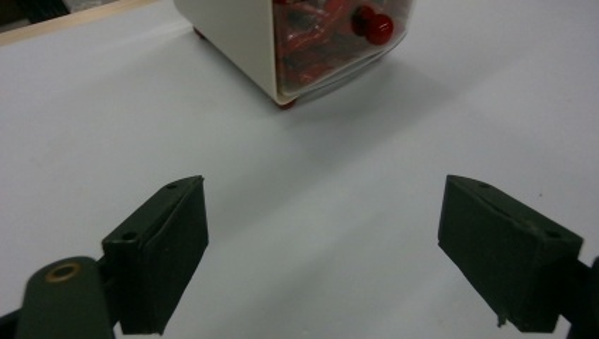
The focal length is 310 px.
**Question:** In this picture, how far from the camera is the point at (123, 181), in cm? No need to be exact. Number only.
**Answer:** 19

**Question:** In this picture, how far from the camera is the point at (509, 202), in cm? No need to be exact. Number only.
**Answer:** 8

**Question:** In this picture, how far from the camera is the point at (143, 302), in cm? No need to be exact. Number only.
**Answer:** 7

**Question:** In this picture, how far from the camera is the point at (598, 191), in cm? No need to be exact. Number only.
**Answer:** 18

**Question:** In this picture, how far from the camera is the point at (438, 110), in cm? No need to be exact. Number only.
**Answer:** 22

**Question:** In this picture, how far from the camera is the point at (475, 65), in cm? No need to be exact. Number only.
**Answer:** 25

